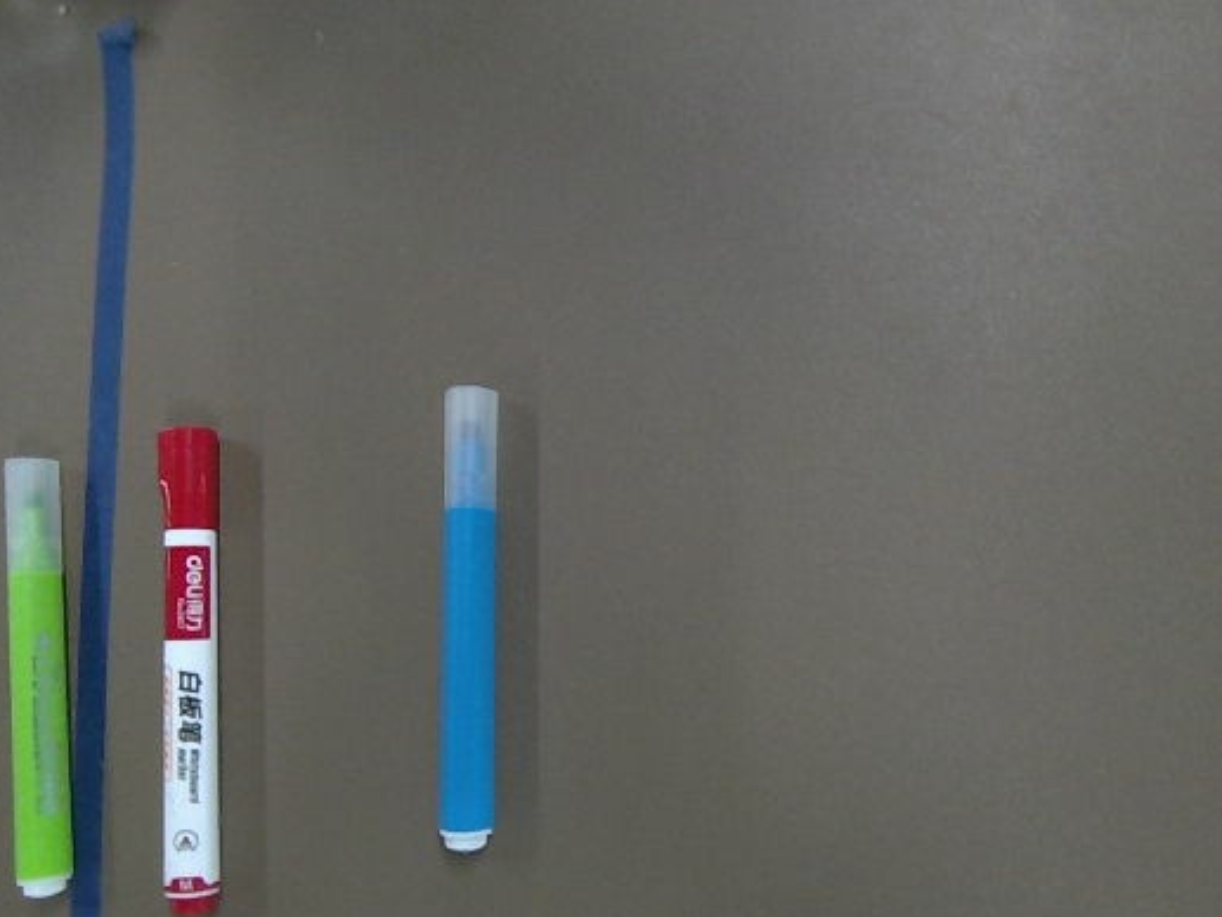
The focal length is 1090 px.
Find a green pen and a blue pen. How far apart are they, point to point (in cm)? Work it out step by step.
Green pen: pixel (31, 480), depth ≈ 33.3 cm
Blue pen: pixel (469, 681), depth ≈ 31.1 cm
Offset across the image ≈ 14.9 cm
Depth offset = 33.3 - 31.1 = 2.2 cm
Straight-line distance = sqrt(offset across the image^2 + depth offset^2) = sqrt(14.9^2 + 2.2^2) = 15.1 cm
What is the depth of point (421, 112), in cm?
33.4
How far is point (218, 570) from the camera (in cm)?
33.5
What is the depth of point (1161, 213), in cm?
30.3
